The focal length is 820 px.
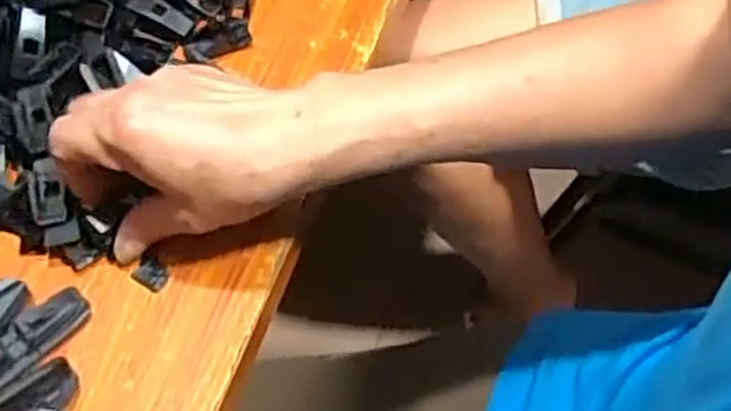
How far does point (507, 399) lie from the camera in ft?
1.70

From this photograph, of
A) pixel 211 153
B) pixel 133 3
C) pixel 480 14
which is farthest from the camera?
pixel 480 14

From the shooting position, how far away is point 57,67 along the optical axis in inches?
18.00

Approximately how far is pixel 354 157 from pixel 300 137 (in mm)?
26

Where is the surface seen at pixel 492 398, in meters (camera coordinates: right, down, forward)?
(0.079, 0.119, 0.524)

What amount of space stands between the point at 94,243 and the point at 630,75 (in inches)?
10.85

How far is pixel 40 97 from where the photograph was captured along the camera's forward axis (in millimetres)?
443

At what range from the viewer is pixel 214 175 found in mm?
362

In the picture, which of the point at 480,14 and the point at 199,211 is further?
the point at 480,14

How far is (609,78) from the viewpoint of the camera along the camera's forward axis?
0.36 metres

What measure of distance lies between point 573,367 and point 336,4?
0.27 metres

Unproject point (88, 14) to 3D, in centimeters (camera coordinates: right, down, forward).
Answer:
(-16.4, -11.4, 47.3)

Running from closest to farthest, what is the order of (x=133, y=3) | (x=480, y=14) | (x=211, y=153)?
(x=211, y=153) < (x=133, y=3) < (x=480, y=14)

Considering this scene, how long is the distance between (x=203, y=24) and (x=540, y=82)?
0.778 feet

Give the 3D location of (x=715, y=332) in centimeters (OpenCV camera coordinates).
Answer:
(12.4, 4.4, 29.5)

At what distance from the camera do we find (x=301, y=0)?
0.52 m

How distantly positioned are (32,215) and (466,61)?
23.9 centimetres

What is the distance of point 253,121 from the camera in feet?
1.20

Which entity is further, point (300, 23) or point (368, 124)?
point (300, 23)

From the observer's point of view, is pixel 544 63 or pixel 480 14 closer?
pixel 544 63

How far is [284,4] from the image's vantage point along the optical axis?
1.702ft

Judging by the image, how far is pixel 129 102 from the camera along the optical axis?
36.7 cm
